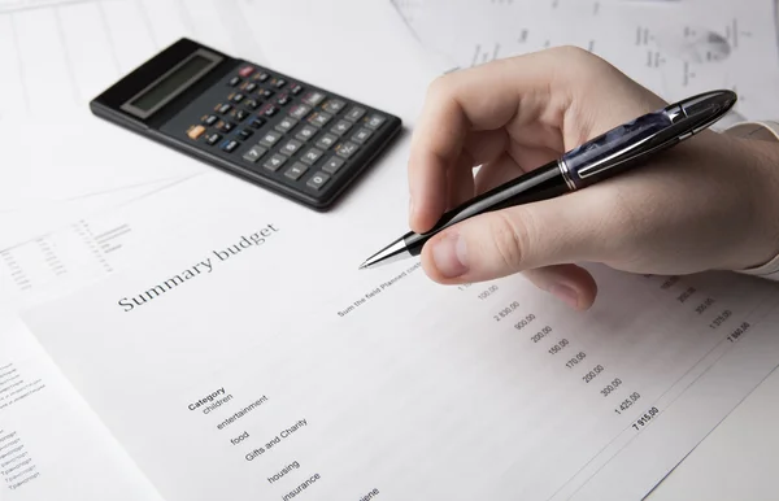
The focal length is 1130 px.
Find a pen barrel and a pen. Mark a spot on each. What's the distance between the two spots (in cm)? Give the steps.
Pen barrel: pixel (499, 200), depth ~ 37.3 cm
Pen: pixel (581, 165), depth ~ 35.9 cm
Gap in the image plane ~ 2.7 cm
Depth gap = 37.3 - 35.9 = 1.4 cm
Distance = sqrt(gap in the image plane**2 + depth gap**2) = sqrt(2.7**2 + 1.4**2) = 3.0 cm
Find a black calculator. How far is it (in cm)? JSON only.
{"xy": [251, 122], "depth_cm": 46.4}
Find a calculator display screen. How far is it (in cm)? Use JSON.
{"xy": [172, 83], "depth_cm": 48.7}
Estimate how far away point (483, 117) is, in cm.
41.7
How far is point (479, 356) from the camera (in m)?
0.383
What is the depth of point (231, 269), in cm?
41.4
